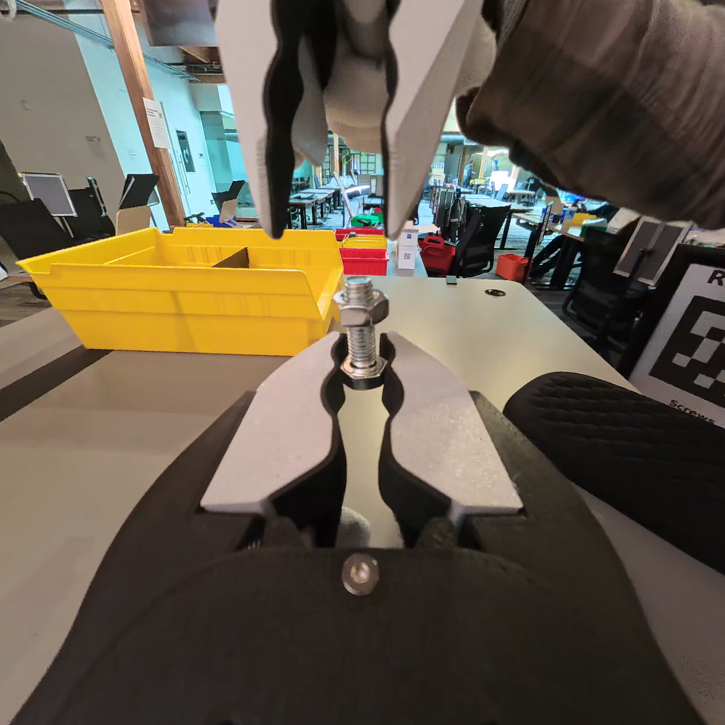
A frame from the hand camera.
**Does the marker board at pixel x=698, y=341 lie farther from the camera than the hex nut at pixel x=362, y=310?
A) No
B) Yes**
B

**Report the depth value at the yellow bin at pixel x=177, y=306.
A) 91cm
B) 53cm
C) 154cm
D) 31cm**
D

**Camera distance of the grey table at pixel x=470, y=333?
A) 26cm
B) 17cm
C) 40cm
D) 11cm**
C

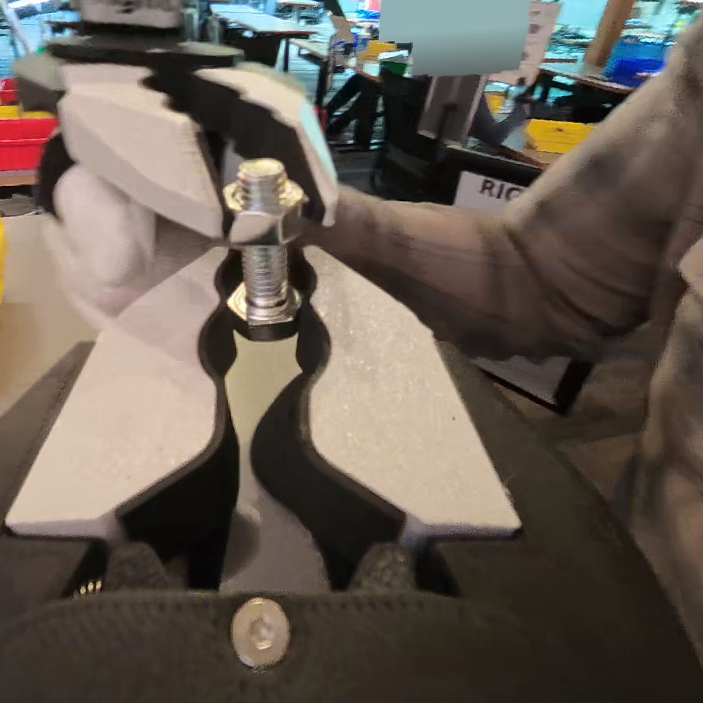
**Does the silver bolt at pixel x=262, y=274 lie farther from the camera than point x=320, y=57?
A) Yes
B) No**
B

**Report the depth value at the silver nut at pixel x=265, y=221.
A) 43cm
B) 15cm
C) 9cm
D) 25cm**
C

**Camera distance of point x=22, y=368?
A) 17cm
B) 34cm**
B

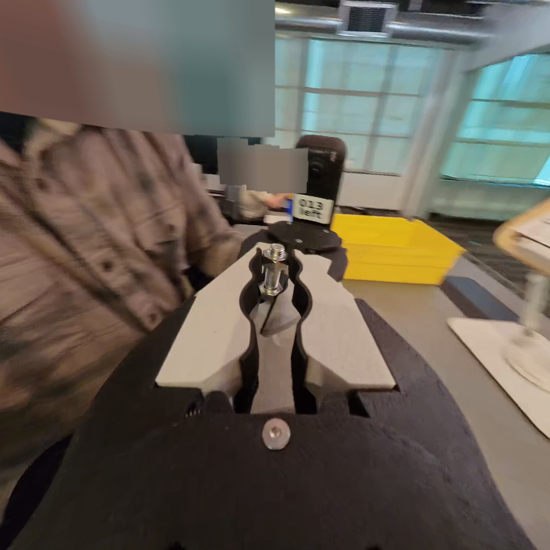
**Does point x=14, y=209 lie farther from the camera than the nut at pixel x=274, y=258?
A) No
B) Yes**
B

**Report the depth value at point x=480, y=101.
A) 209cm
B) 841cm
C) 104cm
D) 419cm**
D

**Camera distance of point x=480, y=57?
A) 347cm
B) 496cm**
A

